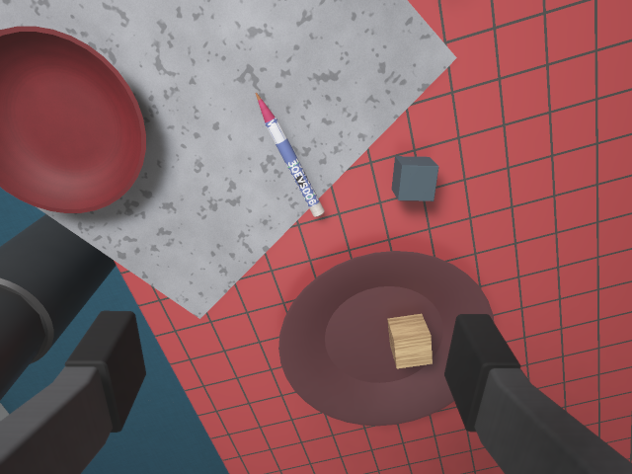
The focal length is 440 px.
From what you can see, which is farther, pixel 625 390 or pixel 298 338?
pixel 625 390

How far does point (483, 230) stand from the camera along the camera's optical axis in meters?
0.354

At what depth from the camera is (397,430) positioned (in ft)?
1.460

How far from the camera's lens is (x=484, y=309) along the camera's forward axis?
36.6cm

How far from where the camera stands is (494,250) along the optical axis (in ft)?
1.189

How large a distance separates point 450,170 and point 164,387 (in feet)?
4.511

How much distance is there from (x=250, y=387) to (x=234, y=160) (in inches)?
8.60

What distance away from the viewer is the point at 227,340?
39.2cm

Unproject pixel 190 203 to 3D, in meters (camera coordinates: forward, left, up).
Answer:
(0.336, 0.096, 0.025)

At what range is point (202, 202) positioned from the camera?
336 millimetres

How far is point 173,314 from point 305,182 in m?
0.166

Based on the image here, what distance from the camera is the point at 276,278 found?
1.204ft

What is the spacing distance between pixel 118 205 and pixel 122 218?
0.035 feet

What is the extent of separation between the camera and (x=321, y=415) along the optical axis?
17.05 inches

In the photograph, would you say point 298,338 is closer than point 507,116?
No

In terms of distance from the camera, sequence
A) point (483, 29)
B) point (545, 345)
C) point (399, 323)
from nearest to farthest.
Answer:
point (483, 29), point (399, 323), point (545, 345)

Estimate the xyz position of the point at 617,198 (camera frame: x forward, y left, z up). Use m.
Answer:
(0.347, -0.237, 0.030)
